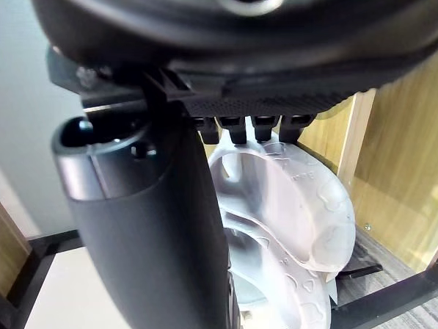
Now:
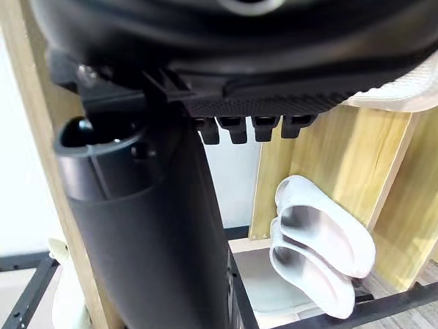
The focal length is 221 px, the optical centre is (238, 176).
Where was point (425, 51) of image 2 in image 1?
on the gripper
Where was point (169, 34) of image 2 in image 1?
on the gripper
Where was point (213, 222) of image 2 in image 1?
on the gripper
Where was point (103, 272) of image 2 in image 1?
on the gripper
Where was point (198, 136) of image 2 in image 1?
on the gripper
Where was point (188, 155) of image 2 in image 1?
on the gripper
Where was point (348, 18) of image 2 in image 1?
on the gripper
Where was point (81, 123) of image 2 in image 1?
on the gripper
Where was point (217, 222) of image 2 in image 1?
on the gripper
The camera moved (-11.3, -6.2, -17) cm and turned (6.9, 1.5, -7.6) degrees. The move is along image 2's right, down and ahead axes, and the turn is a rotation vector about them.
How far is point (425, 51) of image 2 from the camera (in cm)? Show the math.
Same point in image 1: it moves with the camera, so can't triangulate
Depth by eye ≈ 4.7 cm
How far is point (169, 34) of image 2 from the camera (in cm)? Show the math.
Same point in image 1: it moves with the camera, so can't triangulate
Depth by eye ≈ 4.1 cm
